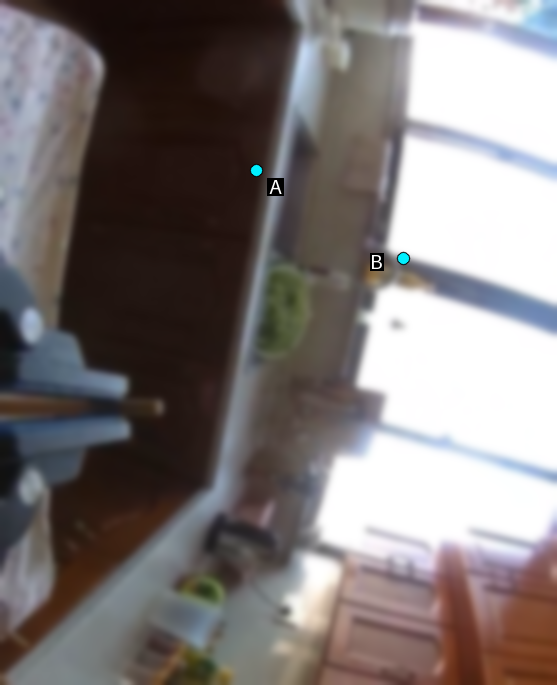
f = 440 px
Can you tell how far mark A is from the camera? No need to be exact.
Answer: Roughly 4 feet.
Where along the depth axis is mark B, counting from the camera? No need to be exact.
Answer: Roughly 6 feet.
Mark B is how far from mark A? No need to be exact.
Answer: Roughly 3 feet.
